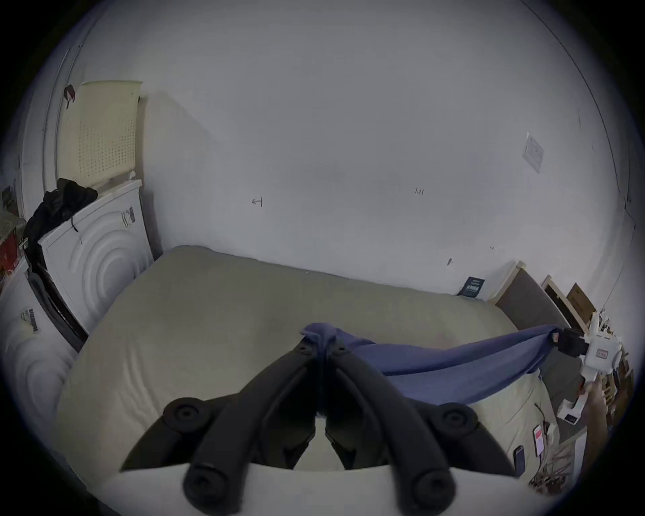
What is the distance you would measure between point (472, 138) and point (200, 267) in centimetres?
128.3

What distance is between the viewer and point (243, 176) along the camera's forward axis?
679 millimetres

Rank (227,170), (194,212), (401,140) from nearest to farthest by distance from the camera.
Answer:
1. (401,140)
2. (227,170)
3. (194,212)

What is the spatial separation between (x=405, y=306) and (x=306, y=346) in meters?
0.80

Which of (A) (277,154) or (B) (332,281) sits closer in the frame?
(A) (277,154)

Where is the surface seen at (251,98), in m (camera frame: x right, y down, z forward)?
(-0.264, -0.595, 0.508)

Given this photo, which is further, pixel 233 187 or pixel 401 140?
pixel 233 187

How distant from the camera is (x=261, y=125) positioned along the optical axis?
57.1cm

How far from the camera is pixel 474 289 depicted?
95.8cm

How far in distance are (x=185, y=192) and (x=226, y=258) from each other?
37.9 cm

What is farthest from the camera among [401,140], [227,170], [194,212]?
[194,212]

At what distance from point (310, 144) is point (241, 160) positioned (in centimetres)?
27.9

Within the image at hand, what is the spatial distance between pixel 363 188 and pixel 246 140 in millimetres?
493

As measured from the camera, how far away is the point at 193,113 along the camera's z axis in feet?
1.69

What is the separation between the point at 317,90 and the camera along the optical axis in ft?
1.64

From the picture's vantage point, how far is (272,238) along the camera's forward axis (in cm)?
82.5

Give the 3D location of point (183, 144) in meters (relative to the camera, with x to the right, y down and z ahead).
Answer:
(-0.603, -0.498, 0.584)

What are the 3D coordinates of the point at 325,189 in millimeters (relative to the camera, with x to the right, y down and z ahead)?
(8, -267, 705)

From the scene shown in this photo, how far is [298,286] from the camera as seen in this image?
2.495 ft

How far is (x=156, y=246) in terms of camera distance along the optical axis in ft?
2.85

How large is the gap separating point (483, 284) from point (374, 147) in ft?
3.52

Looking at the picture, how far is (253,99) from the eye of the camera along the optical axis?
1.682 feet

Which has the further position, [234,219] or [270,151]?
[234,219]
